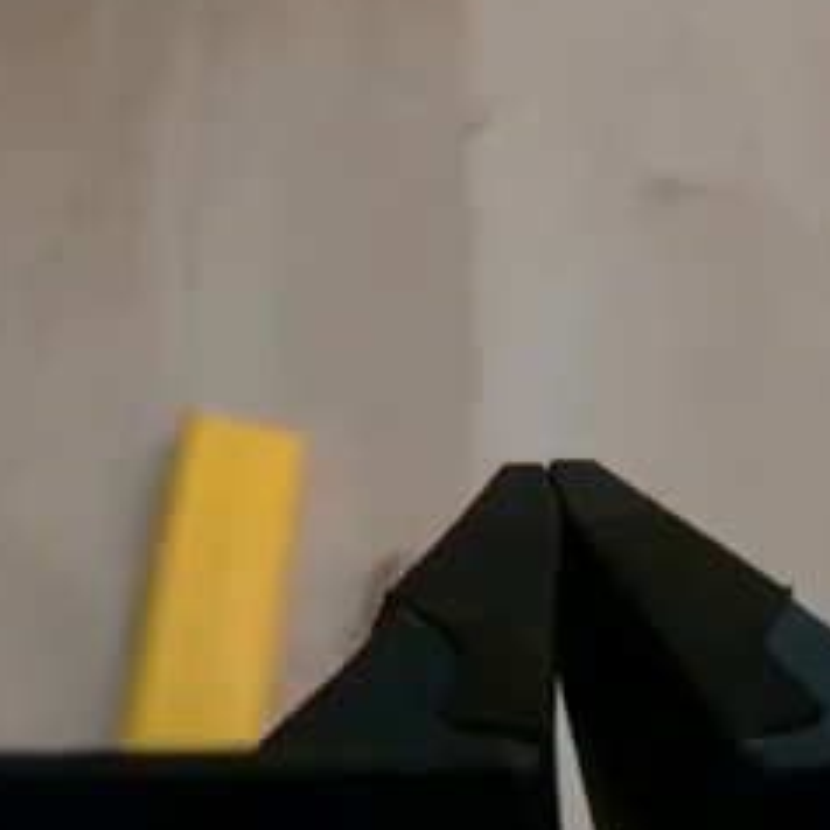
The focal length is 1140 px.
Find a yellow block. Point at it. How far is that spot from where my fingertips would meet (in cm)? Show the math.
Where the fingertips would meet: pixel (544, 507), depth ≈ 10.9 cm
Yellow block: pixel (204, 667), depth ≈ 19.7 cm
Forward = object depth - fingertip depth = 19.7 - 10.9 = 8.8 cm
Right of the fingertips ≈ -5.1 cm
Down from the fingertips ≈ 4.3 cm
Distance = √(forward² + right² + down²) = √(8.8² + (-5.1)² + 4.3²) = 11.0 cm
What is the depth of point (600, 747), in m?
0.08
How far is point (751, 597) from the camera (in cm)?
7.5
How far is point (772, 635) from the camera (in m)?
0.07
